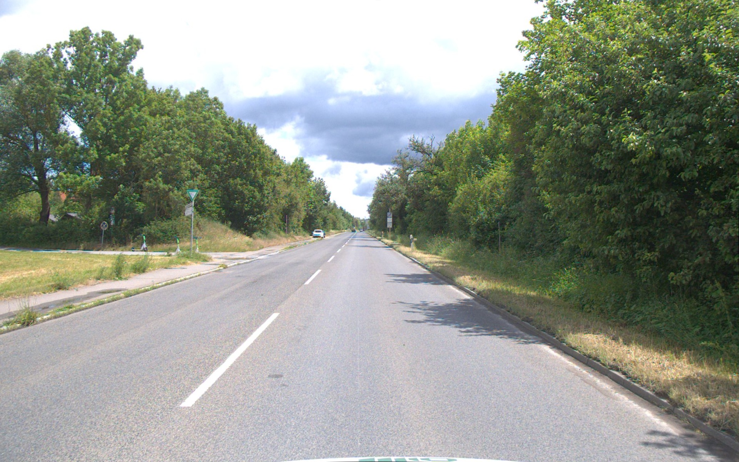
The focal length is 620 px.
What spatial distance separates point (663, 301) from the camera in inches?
405

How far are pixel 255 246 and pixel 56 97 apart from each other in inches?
691

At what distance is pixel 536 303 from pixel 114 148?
45.0 m

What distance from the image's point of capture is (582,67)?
429 inches

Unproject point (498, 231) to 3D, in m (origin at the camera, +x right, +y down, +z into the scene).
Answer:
(5.24, 0.19, 26.46)

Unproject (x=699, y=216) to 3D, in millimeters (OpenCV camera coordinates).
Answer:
(5280, -158, 10119)

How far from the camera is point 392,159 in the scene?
191ft

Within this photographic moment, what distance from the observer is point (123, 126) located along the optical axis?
154ft

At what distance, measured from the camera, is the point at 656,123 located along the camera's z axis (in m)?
9.34

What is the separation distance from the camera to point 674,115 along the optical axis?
9449mm

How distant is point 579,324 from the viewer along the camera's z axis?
9.22 metres

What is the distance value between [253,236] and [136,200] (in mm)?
11044

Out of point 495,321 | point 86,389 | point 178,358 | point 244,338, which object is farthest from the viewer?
point 495,321

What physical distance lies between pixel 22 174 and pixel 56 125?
631 cm

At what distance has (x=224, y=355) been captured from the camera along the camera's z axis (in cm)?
760

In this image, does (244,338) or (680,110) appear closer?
(244,338)

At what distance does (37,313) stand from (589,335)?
1035cm

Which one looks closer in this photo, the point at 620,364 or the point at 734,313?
the point at 620,364

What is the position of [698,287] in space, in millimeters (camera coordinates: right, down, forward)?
(5332, 949, 10255)

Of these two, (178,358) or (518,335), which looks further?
(518,335)

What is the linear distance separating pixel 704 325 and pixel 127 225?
148ft

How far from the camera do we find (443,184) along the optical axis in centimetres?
5147

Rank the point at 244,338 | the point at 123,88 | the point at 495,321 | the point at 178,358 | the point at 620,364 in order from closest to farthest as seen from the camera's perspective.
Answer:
1. the point at 620,364
2. the point at 178,358
3. the point at 244,338
4. the point at 495,321
5. the point at 123,88
